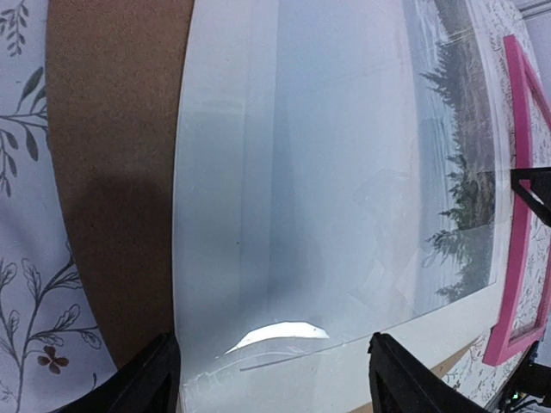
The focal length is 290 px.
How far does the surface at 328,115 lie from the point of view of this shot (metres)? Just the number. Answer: 0.129
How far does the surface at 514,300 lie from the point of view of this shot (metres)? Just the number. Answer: 0.232
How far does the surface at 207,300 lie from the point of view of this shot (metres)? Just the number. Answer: 0.105
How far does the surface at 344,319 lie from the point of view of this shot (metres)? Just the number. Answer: 0.133
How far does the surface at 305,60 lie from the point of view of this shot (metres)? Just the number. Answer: 0.124
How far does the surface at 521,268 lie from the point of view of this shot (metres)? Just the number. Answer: 0.235
